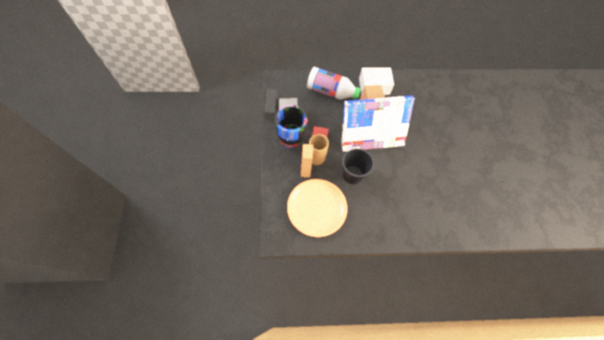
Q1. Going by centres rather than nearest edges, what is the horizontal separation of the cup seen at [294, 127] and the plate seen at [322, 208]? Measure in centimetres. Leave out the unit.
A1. 20.6

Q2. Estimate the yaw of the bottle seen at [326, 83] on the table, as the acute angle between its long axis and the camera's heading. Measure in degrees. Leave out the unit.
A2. 72

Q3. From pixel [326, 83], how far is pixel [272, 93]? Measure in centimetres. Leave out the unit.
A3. 15.2

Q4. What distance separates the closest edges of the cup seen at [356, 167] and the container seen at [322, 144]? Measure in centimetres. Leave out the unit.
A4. 4.5

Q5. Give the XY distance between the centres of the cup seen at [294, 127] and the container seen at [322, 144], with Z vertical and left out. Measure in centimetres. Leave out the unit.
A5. 8.6

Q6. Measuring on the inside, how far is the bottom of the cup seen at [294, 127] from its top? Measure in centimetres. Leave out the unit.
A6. 10.2

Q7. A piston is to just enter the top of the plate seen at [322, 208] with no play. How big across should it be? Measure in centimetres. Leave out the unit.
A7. 13.6

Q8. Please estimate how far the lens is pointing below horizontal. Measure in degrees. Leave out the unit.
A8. 65

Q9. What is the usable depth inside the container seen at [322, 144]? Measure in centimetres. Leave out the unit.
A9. 7.5

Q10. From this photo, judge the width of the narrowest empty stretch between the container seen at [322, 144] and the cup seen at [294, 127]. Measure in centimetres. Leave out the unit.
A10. 2.4

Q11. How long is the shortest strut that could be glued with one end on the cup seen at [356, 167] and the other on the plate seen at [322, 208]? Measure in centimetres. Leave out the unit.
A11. 3.1

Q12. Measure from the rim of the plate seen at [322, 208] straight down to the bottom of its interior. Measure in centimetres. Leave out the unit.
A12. 1.0

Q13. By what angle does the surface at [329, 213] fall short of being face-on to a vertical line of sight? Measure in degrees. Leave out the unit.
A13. 0

